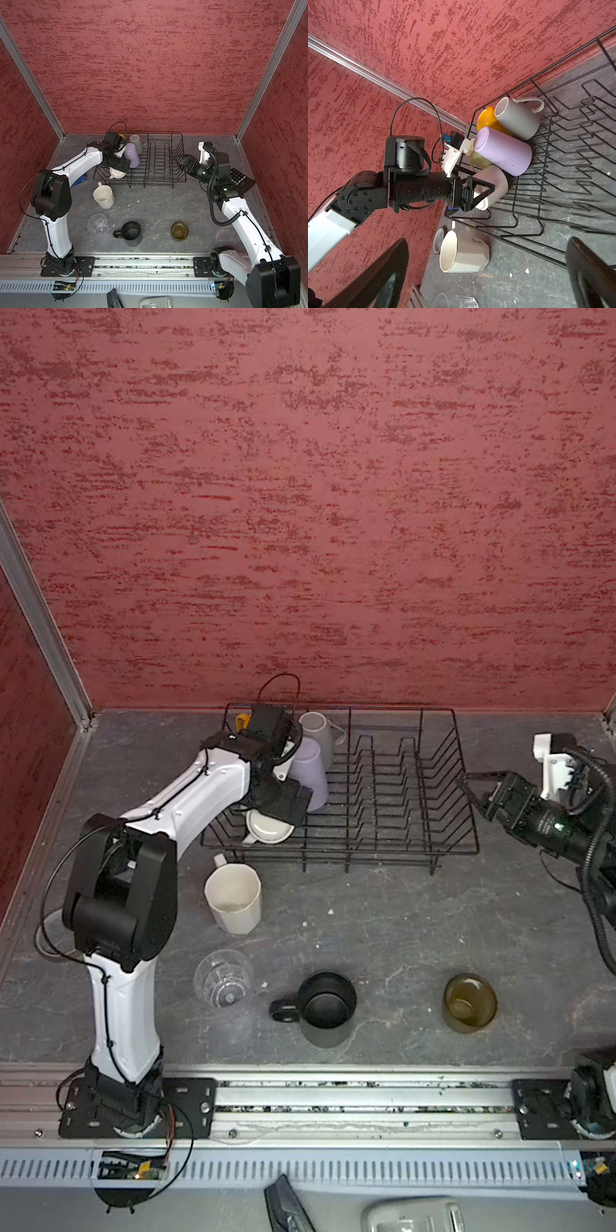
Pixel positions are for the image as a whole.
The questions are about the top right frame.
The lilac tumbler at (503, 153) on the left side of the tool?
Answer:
no
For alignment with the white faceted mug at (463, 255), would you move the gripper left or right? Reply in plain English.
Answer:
The white faceted mug at (463, 255) is positioned to the gripper's left.
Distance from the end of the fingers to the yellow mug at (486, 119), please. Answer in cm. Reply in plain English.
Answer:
The yellow mug at (486, 119) sits 41.1 cm from the gripper's fingertips.
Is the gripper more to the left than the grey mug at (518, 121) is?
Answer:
yes
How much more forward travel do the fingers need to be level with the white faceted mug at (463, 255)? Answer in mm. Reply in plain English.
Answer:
The remaining forward travel before the fingers are even with the white faceted mug at (463, 255) is 191 mm.
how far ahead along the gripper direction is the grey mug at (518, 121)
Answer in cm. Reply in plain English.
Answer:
Along the gripper's pointing direction, the grey mug at (518, 121) lies ahead of the fingertips by 34.4 cm.
